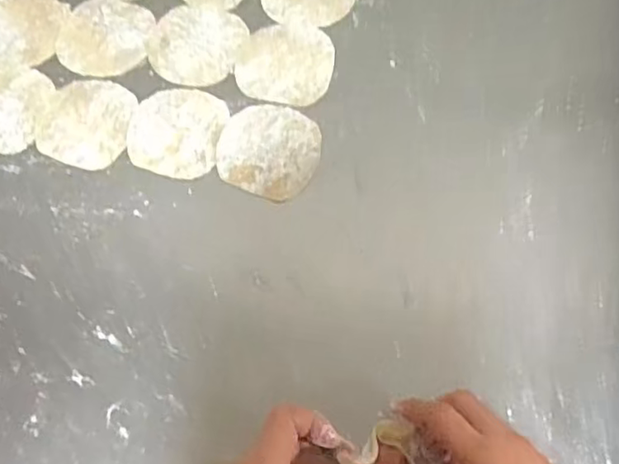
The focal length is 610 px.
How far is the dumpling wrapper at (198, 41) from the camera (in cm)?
52.8
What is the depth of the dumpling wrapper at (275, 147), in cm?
48.1
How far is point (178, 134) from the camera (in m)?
0.495
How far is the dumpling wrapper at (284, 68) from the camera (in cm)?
51.7
